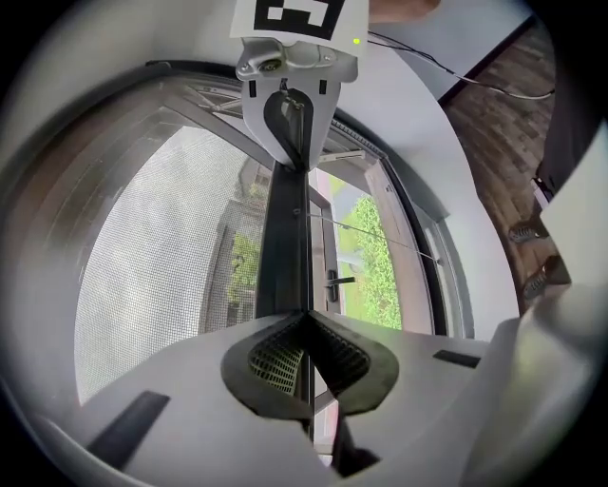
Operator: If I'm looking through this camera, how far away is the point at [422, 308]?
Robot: Approx. 26.2 centimeters
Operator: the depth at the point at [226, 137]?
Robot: Approx. 36.0 centimeters
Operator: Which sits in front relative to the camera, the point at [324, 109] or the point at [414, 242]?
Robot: The point at [324, 109]
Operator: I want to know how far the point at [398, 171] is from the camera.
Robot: Approx. 52.2 centimeters
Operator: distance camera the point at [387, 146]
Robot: Approx. 42.8 centimeters
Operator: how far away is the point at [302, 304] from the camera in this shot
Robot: Approx. 11.0 centimeters
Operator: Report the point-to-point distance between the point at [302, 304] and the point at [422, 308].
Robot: Approx. 33.1 centimeters
